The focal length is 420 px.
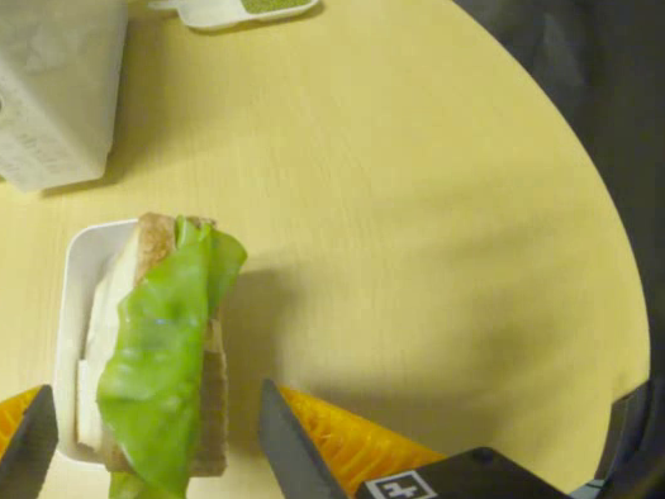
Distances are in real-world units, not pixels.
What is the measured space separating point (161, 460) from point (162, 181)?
230mm

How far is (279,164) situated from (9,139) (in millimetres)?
190

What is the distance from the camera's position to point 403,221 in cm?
26.6

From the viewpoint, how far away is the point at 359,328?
236 millimetres

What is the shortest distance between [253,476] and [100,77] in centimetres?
34.3

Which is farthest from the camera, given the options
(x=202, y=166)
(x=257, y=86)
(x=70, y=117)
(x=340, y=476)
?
(x=257, y=86)

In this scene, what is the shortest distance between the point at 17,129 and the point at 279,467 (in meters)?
0.259

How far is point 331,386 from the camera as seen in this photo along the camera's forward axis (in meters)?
0.221

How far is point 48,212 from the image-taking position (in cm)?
26.0

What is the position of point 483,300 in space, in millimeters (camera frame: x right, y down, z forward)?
(100, 36, 245)

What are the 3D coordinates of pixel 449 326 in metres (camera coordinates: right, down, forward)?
(0.075, 0.051, 0.238)

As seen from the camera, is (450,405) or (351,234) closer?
(450,405)

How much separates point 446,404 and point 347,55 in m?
0.316

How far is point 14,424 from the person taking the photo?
8.2 cm

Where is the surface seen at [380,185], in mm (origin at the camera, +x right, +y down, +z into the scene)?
(35, -47, 276)

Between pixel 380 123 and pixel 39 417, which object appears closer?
pixel 39 417

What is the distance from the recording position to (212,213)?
0.865 feet

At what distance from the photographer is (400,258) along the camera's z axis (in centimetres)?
25.5

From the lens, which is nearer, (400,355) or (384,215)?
(400,355)

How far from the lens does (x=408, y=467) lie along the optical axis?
9.7 cm

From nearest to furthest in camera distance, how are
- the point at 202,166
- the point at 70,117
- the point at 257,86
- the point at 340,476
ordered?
the point at 340,476 → the point at 70,117 → the point at 202,166 → the point at 257,86

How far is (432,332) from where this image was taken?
9.30 inches

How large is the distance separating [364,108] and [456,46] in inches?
5.91
